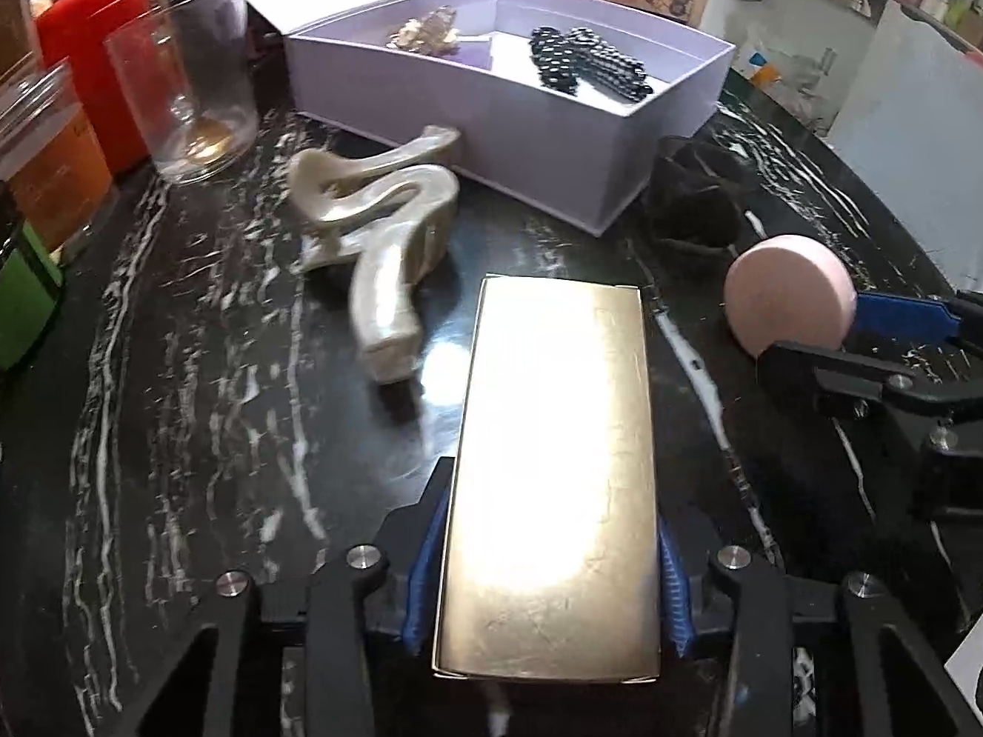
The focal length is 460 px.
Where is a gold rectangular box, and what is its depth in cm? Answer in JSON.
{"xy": [551, 578], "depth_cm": 8.0}
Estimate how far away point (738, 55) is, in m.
1.672
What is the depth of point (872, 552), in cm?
12.4
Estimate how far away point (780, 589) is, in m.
0.065
